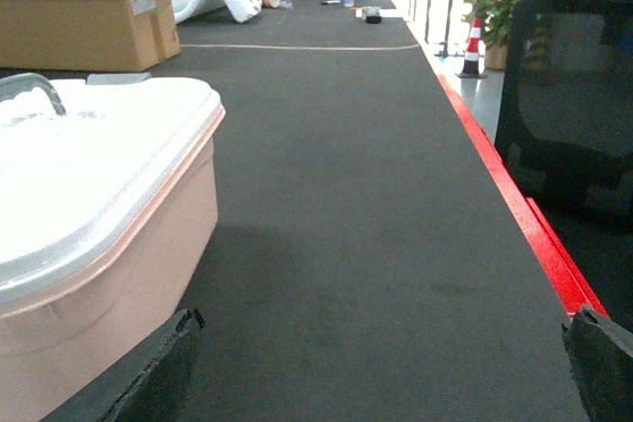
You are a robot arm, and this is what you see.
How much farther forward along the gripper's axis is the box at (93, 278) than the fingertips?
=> 4.3 in
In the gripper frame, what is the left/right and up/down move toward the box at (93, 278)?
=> Left by 5.4 in, then down by 2.9 in
